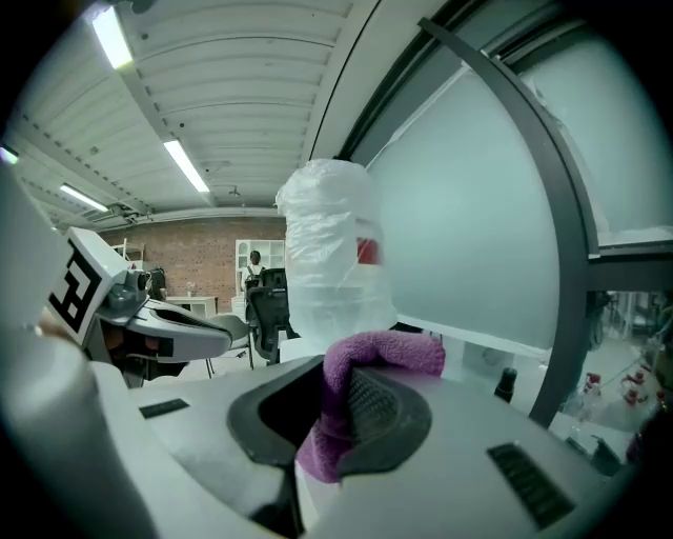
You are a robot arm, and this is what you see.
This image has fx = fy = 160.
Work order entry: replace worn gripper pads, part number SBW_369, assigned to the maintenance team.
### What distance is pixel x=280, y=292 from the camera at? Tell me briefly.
Pixel x=280, y=292 lies at roughly 117.8 centimeters from the camera.

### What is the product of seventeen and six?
One hundred and two

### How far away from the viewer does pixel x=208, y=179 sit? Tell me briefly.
In camera coordinates, pixel x=208, y=179 has a depth of 207.9 centimeters.

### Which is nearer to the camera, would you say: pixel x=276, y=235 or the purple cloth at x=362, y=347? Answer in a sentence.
Looking at pixel x=276, y=235 and the purple cloth at x=362, y=347, the camera sits closer to the purple cloth at x=362, y=347.

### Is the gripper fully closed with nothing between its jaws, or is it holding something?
Holding a purple cloth

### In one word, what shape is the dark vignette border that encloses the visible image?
Circular

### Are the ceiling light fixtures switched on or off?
The ceiling light fixtures are switched on.

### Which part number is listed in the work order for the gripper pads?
SBW_369

